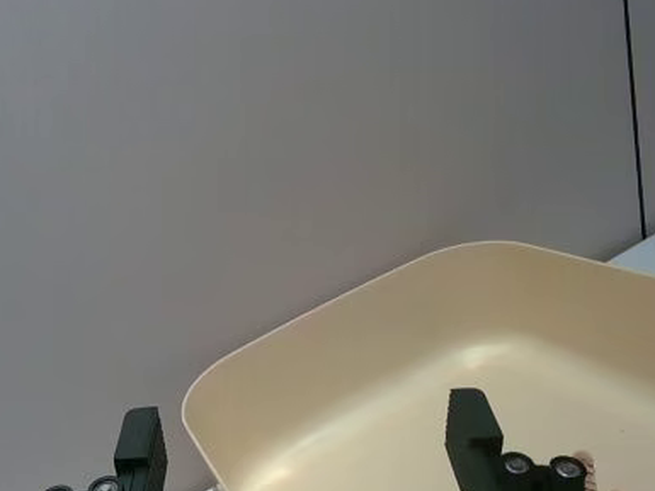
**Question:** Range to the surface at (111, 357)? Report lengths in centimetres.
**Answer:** 37.2 cm from the camera.

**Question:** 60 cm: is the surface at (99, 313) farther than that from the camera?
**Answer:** nope

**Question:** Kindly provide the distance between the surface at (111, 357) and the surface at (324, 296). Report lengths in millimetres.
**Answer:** Around 141 mm, point to point.

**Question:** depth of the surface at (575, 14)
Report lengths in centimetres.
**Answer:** It's roughly 49.2 cm from the lens.

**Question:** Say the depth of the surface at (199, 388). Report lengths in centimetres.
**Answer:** Somewhere near 37.8 cm.

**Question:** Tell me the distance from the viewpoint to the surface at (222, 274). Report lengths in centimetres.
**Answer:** That's 39.7 cm.

